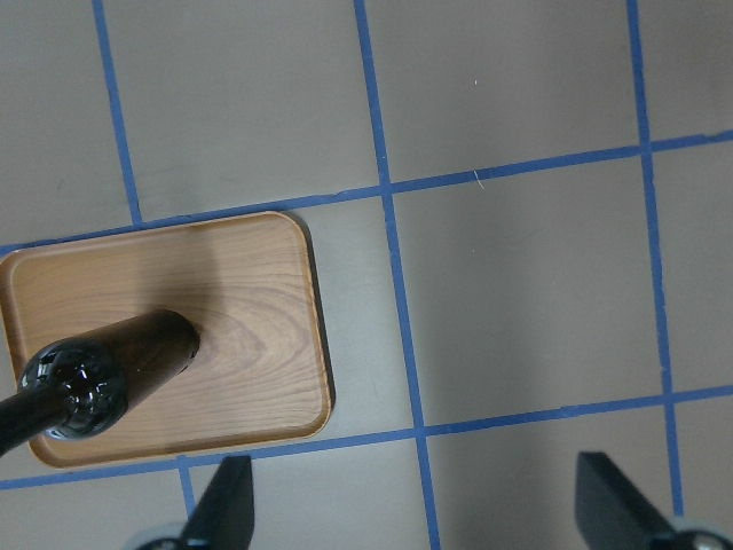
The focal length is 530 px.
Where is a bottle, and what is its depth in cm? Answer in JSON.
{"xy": [77, 386], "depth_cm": 35.3}
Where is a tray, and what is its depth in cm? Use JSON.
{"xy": [233, 274], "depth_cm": 51.5}
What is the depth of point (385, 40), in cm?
48.9
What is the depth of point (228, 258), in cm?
51.4
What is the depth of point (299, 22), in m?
0.49
